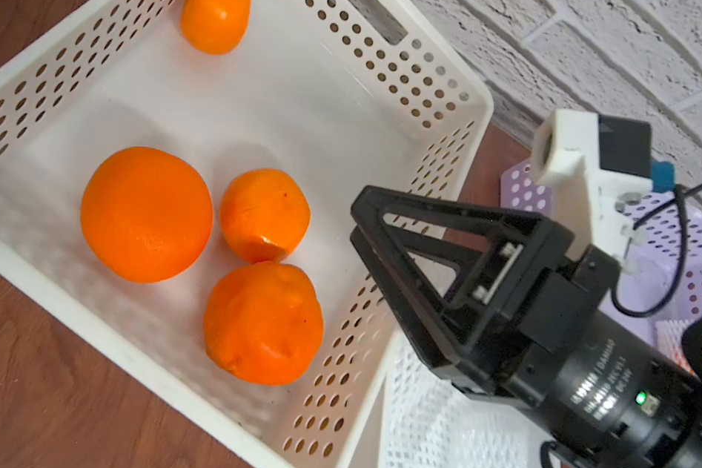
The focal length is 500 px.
If your eyes travel down the frame, which of the fruit located at (x=216, y=1) or the orange located at (x=147, y=208) is the final one they meet?
=> The orange
If the fruit located at (x=216, y=1) were nudged toward the picture's centre line, which way would it travel, left or right?
=> Right
Should the operator aim the camera further left or right to frame the fruit located at (x=216, y=1) in the middle?
=> Left
To approach the orange located at (x=147, y=208), should a gripper at the image's centre head right or left in the picture?
=> Left
